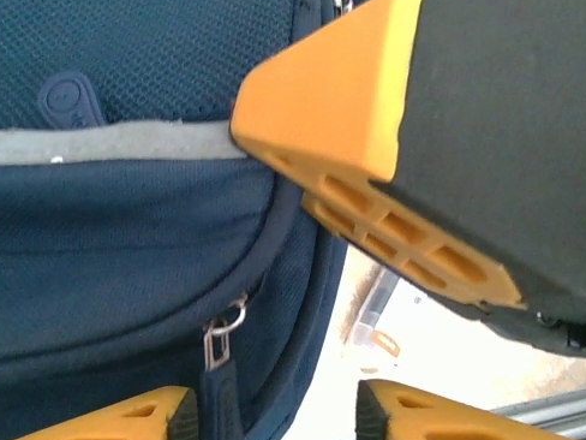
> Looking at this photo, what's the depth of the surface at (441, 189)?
About 7.2cm
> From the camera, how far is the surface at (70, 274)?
About 9.0cm
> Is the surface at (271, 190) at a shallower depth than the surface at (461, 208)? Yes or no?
No
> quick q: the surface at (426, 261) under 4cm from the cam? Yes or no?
No
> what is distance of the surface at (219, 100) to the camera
About 9.8cm
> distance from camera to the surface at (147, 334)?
About 9.1cm
